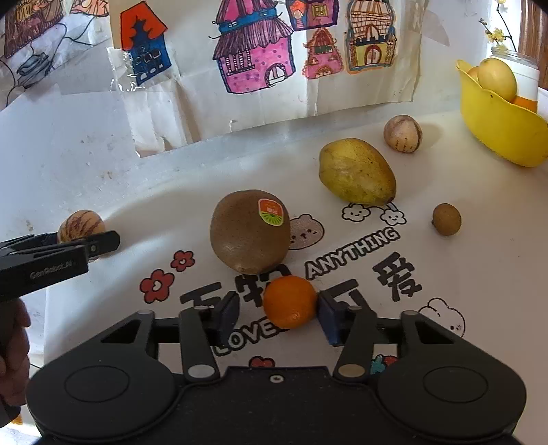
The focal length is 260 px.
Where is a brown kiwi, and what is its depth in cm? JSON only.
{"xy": [250, 230], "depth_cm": 16.0}
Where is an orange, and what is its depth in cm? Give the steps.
Position in the image: (290, 299)
Opposite edges: (290, 275), (290, 328)
Apparent size = 328 - 275 = 53 px
True size ≈ 3.2 cm
Depth = focal length · true size / apparent size = 260 · 3.2 / 53 = 15.7 cm
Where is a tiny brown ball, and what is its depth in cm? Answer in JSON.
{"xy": [446, 217], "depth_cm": 18.1}
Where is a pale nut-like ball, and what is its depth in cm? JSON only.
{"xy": [402, 130], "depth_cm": 24.7}
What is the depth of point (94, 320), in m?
0.17
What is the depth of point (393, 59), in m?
0.24
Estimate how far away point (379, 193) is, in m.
0.20
